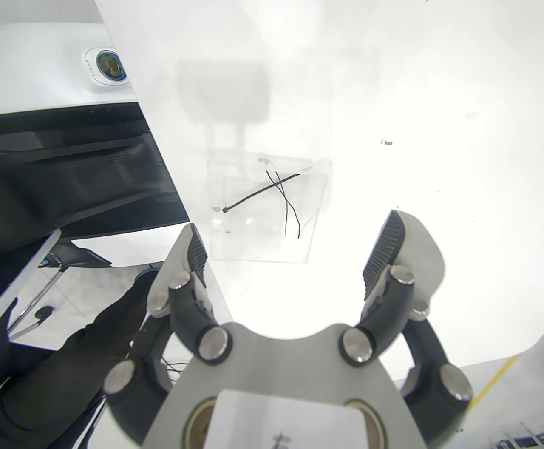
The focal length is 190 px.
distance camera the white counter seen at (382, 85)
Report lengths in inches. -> Roughly 6.4 inches
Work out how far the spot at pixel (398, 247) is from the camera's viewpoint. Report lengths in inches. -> Roughly 3.0 inches
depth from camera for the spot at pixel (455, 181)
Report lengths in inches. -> Roughly 8.3 inches
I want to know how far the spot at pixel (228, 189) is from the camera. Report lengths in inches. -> Roughly 7.4 inches
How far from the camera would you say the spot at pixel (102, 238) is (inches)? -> Roughly 20.6 inches
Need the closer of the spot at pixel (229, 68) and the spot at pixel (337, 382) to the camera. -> The spot at pixel (337, 382)
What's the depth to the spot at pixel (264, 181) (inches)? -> Roughly 7.4 inches
